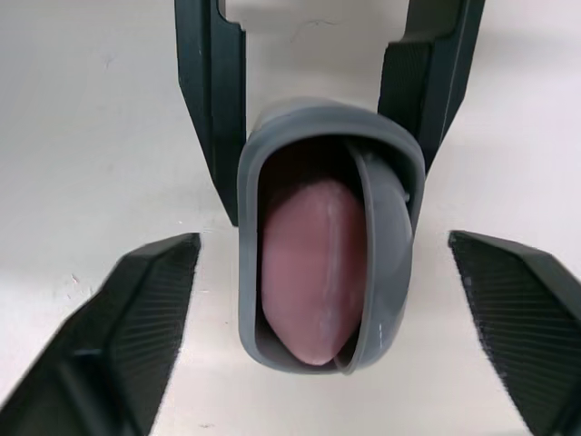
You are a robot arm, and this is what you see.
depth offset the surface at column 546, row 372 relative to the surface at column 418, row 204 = -2 cm
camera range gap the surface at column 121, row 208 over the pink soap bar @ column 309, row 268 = 7 cm
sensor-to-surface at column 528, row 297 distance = 7 cm
